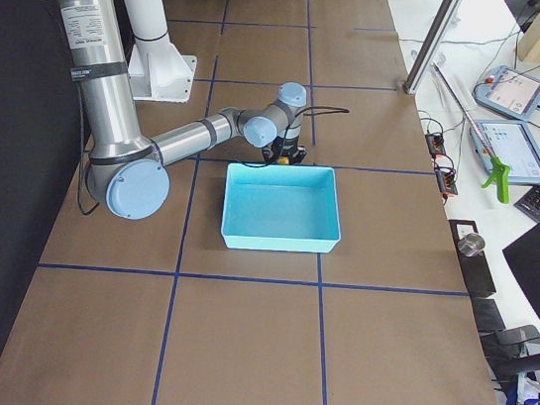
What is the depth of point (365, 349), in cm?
91.4
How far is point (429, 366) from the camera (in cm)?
89.1
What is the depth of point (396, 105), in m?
1.405
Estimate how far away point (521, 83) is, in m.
1.790
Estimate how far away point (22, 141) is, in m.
1.069
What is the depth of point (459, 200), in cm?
128.3
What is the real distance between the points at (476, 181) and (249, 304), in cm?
95.4
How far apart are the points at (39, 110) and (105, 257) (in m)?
0.505
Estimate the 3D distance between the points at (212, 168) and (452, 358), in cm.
84.7
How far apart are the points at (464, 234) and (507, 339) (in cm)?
29.7
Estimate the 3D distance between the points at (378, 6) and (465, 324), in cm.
147.4
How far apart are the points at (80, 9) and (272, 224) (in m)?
0.754
